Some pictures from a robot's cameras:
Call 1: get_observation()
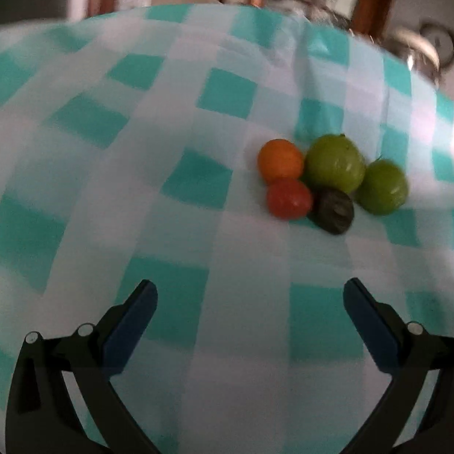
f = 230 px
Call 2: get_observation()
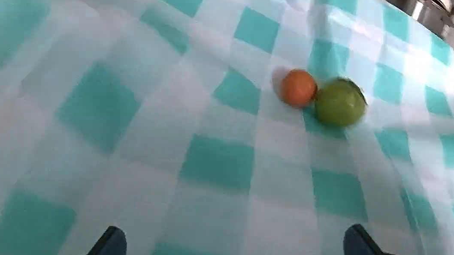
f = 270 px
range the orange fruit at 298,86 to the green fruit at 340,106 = 5.4 cm
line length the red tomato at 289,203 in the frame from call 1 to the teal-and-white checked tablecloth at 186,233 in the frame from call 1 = 8.2 cm
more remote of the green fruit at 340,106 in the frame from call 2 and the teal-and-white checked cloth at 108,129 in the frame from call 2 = the green fruit
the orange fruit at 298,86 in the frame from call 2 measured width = 4.4 cm
